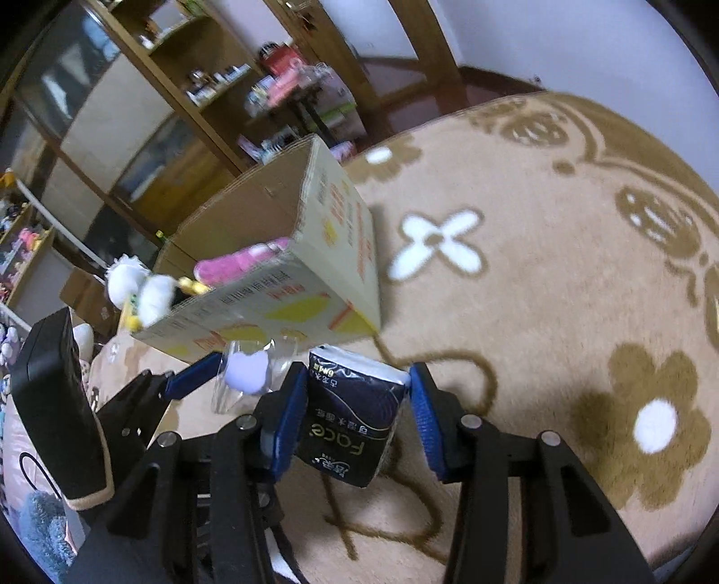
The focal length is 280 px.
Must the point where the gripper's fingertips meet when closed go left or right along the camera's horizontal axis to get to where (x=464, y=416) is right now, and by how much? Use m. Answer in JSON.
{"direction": "right", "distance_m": 0.032}

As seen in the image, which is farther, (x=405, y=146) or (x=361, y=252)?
(x=405, y=146)

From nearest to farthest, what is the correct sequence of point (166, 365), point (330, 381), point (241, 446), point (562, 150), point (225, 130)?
point (241, 446) < point (330, 381) < point (562, 150) < point (166, 365) < point (225, 130)

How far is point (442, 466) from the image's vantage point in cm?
6.3

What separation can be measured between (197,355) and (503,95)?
180.9 centimetres

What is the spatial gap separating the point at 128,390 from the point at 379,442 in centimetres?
17.4

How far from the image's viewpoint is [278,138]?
118.6cm

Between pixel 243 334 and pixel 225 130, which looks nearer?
pixel 243 334

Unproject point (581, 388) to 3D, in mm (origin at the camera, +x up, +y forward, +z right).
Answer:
(-54, 119, 132)

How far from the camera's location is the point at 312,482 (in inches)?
6.89

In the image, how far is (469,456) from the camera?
65mm

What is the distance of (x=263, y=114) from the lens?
908mm

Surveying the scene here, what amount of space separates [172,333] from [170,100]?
48.92 inches

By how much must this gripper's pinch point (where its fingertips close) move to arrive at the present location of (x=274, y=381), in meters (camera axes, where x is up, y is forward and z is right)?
(-0.013, 0.026, -0.052)

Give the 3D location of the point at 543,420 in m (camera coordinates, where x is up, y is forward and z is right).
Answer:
(-0.071, 0.123, 0.107)

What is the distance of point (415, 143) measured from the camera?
1.041 feet

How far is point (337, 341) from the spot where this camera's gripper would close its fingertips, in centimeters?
9.1

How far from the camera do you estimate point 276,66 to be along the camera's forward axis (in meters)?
1.08

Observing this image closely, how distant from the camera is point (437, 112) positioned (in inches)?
50.11

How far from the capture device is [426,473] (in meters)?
0.14

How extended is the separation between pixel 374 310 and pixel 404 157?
216 mm

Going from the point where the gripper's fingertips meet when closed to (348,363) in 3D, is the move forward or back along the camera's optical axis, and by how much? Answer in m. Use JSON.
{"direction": "back", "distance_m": 0.019}

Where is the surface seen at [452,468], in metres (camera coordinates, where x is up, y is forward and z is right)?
(-0.046, 0.062, 0.025)

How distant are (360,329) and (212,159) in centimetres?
135.8

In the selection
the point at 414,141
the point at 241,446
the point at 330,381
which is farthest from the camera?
the point at 414,141

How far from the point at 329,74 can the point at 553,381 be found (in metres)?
1.36

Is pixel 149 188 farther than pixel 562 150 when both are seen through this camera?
Yes
